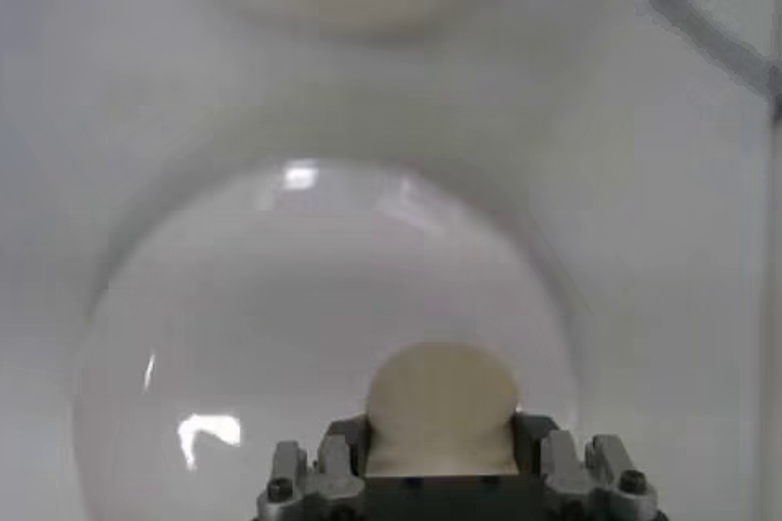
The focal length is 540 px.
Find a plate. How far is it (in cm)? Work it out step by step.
Position in the image: (229, 378)
Edge pixels: (80, 471), (514, 243)
Size in pixels = √((514 - 80)² + (471 - 243)²) = 490 px
Actual size ≈ 30.9 cm
Depth = focal length × actual size / size in pixels = 540 × 30.9 / 490 = 34.1 cm
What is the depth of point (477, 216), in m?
0.358
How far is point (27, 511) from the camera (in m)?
0.339
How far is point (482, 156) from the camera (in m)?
0.383
